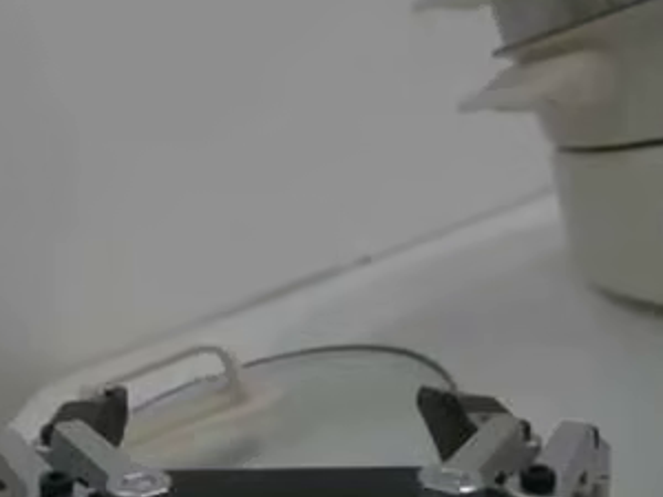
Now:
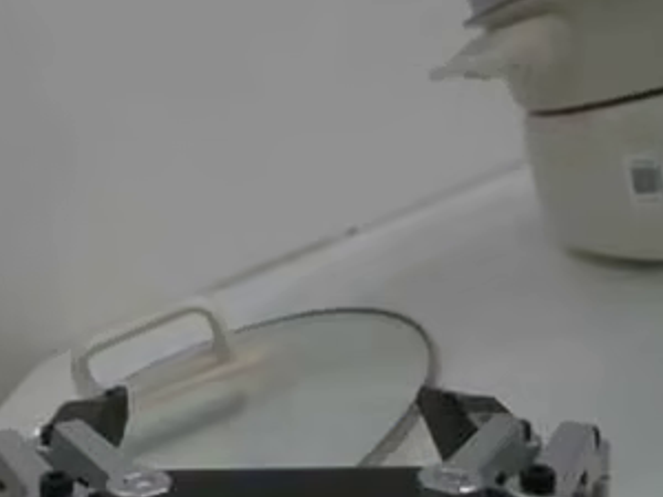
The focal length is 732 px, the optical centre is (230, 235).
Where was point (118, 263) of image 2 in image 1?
[124, 289]
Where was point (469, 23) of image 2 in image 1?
[499, 53]
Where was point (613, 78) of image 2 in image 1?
[655, 118]
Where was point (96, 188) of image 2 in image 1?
[104, 212]
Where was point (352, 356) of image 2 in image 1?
[370, 400]
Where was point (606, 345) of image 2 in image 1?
[647, 402]
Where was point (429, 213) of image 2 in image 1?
[445, 245]
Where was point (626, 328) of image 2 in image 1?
out of view
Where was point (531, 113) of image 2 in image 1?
[562, 150]
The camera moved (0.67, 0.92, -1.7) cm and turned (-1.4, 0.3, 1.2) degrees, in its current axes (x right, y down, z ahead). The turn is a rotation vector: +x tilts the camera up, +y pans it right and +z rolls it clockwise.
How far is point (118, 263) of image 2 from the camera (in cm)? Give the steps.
In image 1: (124, 289)
Lens distortion: small
Without the rotation = (124, 289) rotated by (1.4, -0.3, -1.2) degrees = (121, 273)
Disparity in y = 273 - 263 = 10 px
Pixels from centre = 273 - 235 = 38 px
Depth = (focal length * move down - pixels from centre * move ahead) / disparity = (732 * 0.92 - 38 * (-1.7)) / 10 = (673.44 - (-64.6)) / 10 = 738.04 / 10 = 73.8 cm
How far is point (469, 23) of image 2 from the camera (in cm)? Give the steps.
In image 1: (499, 53)
Lens distortion: small
Without the rotation = (499, 53) rotated by (1.4, -0.3, -1.2) degrees = (492, 29)
Disparity in x = 492 - 469 = 23 px
Pixels from centre = 492 - 230 = 262 px
Depth = (focal length * move right - pixels from centre * move ahead) / disparity = (732 * 0.67 - 262 * (-1.7)) / 23 = (490.44 - (-445.4)) / 23 = 935.84 / 23 = 40.7 cm
